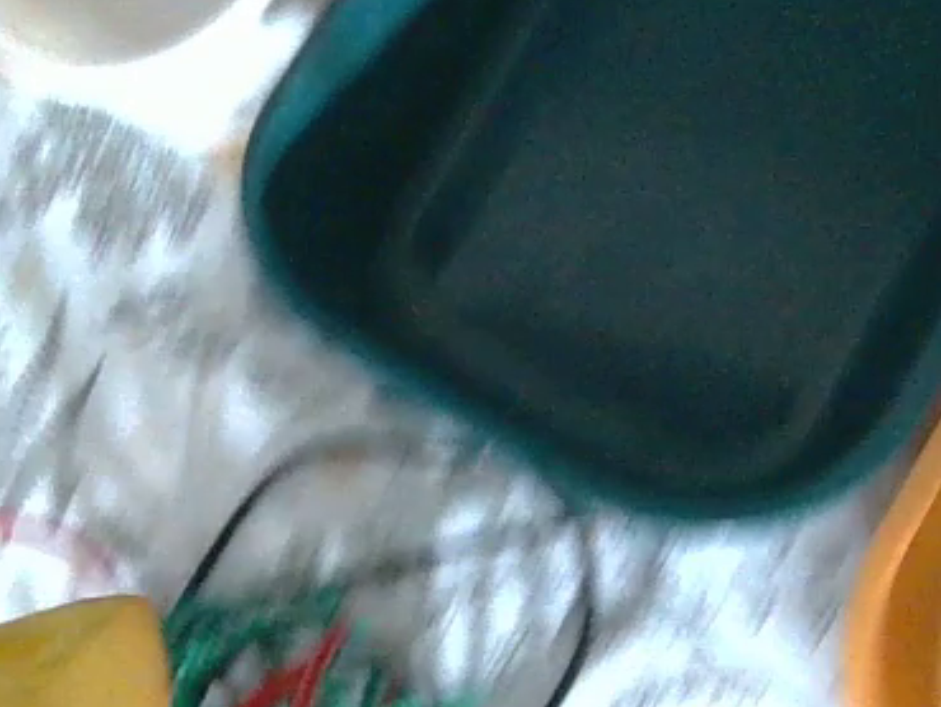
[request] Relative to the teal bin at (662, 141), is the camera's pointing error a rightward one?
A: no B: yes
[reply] A
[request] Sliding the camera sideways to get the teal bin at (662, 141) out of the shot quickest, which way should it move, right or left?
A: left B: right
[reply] A
